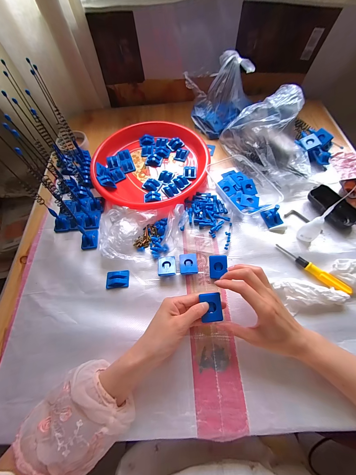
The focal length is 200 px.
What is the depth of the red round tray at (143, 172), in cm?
51.1
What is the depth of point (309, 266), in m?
0.368
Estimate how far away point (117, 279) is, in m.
0.383
